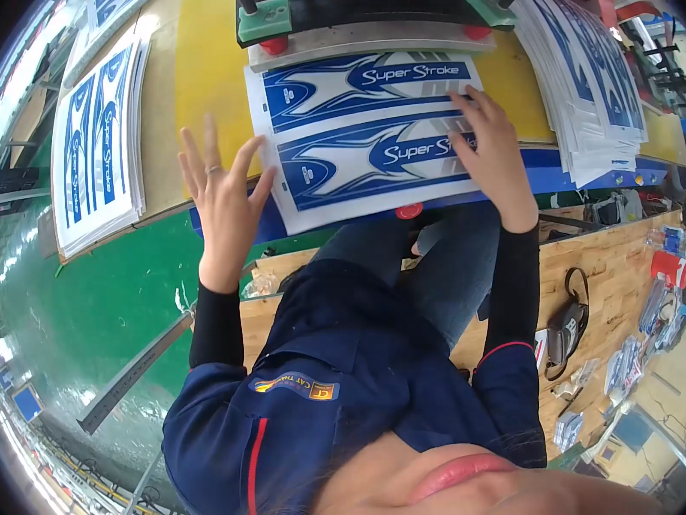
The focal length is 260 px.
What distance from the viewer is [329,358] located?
0.819ft

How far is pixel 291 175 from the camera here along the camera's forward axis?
301 millimetres

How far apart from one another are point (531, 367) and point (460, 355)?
1.390 feet

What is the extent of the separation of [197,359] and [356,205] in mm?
305

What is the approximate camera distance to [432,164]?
0.980 feet

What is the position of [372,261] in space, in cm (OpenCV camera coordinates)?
(5.5, 0.8, 49.1)

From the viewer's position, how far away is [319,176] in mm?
303

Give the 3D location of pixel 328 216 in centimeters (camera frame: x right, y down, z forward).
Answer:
(-1.8, -5.2, 33.5)

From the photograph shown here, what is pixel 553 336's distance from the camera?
24.26 inches

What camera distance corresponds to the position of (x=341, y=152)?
292 mm

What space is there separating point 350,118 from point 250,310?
518 mm

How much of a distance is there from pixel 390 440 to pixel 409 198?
0.905 ft

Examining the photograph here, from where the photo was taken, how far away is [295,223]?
33.9 centimetres

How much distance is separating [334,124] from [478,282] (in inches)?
15.96

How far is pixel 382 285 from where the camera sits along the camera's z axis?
499mm

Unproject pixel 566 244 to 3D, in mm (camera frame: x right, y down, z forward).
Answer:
(675, -42, 585)

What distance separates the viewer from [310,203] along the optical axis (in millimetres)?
329
